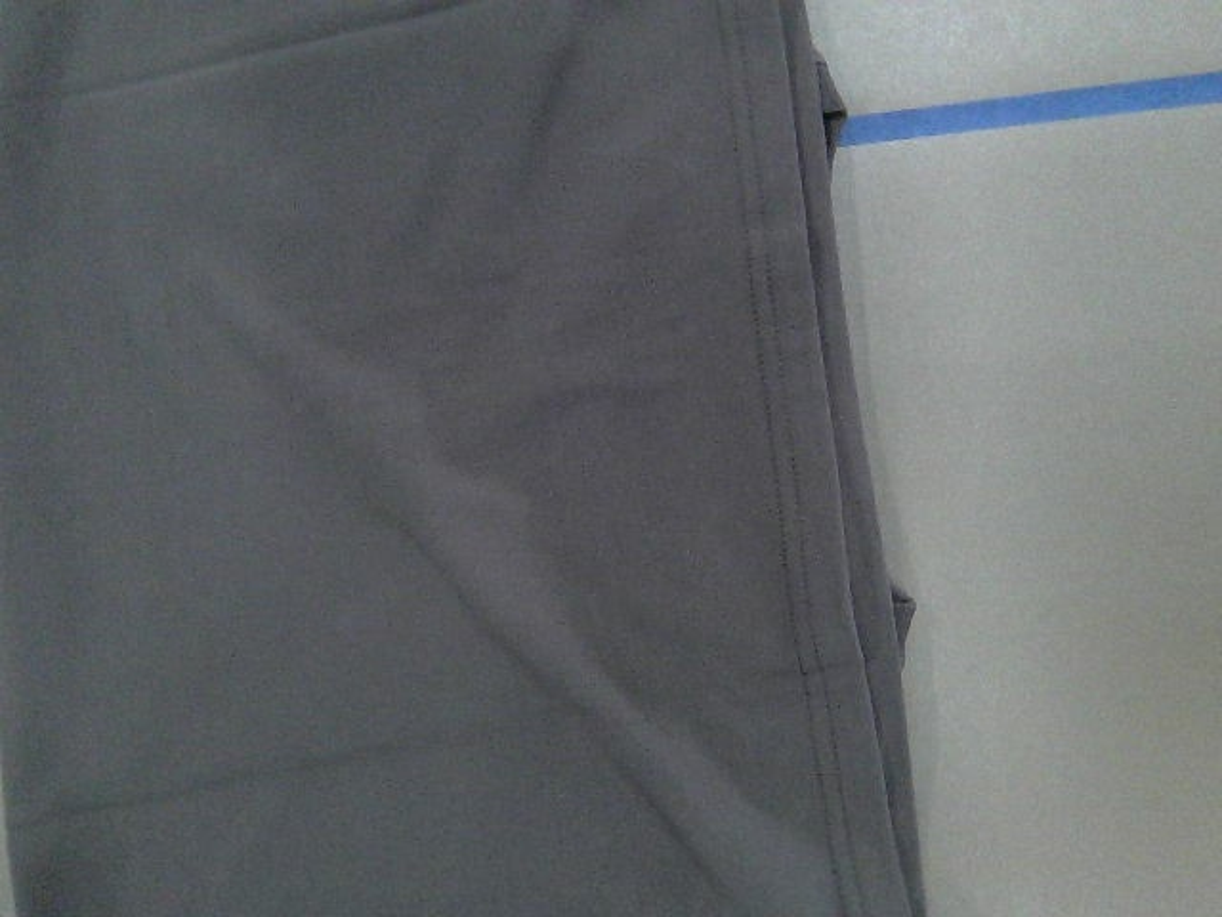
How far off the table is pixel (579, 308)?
It's 0 centimetres up.
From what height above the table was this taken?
The camera is at 31 centimetres.
